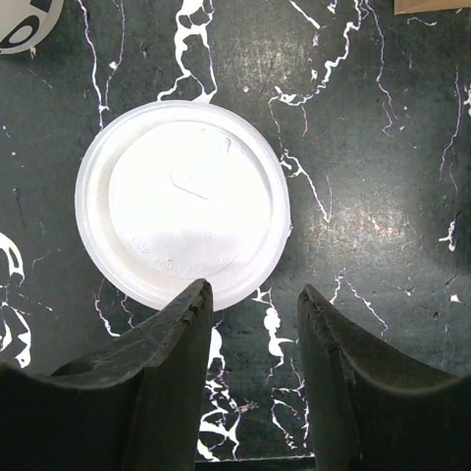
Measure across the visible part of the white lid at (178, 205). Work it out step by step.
Real span ~ 9.2 cm
Edges: (76, 205), (288, 205)
Span in the image = 288 - 76 = 212 px
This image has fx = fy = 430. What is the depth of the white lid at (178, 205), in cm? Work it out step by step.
Depth = focal length * real span / span in the image = 430 * 9.2 / 212 = 18.7 cm
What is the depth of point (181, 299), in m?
0.121
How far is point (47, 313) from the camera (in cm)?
22.6
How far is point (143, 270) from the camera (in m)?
0.198
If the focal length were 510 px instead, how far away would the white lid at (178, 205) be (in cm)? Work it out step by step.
Depth = focal length * real span / span in the image = 510 * 9.2 / 212 = 22.1 cm
